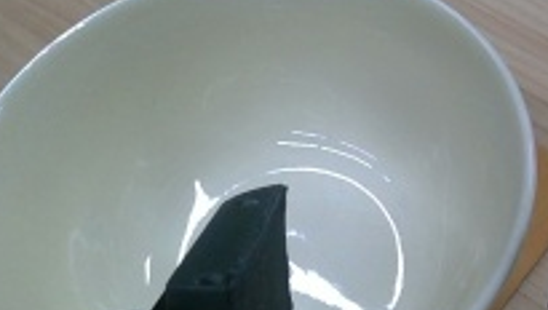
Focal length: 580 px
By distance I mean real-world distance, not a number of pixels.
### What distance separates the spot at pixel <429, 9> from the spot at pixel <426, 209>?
~0.056 m

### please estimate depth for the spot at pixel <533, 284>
~0.157 m

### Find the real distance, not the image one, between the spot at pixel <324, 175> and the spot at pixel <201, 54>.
~0.050 m

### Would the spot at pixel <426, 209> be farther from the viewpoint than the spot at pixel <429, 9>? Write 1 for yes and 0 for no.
1

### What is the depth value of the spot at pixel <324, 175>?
~0.180 m

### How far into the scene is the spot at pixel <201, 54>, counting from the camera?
~0.171 m

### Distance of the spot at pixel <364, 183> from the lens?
~0.175 m

